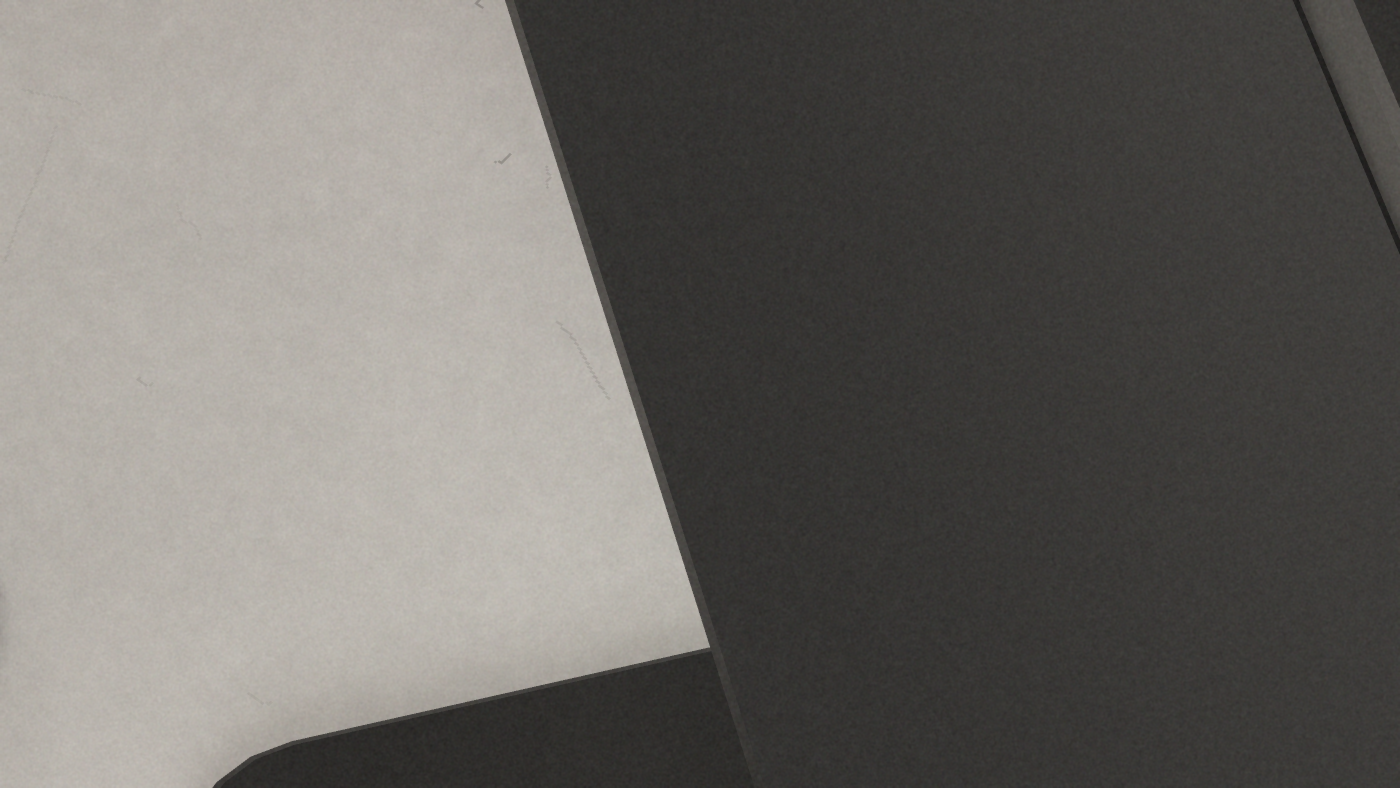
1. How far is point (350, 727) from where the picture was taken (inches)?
38.2
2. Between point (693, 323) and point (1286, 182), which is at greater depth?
point (693, 323)
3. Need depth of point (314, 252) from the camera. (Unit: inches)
40.6
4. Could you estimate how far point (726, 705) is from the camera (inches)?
37.9
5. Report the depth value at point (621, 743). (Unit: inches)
37.7
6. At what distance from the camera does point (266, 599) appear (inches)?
38.8
